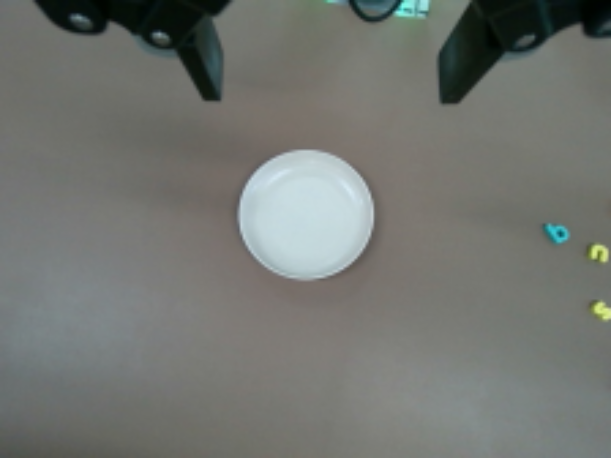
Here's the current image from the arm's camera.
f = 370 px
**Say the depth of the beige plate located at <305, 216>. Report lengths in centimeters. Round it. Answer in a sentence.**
The depth is 56 cm.

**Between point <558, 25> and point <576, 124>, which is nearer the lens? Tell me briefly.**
Point <558, 25>.

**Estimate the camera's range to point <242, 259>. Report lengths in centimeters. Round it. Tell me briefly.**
Depth: 55 cm.

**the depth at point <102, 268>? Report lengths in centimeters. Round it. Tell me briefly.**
About 55 cm from the camera.

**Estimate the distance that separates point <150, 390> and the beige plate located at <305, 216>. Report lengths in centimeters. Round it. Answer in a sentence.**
It comes to 33 cm.

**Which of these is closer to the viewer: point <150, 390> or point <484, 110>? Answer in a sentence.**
That's point <150, 390>.

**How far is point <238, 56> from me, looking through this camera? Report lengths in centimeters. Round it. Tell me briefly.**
About 63 cm from the camera.

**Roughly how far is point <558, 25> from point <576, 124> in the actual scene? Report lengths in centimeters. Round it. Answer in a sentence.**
That's roughly 64 cm.

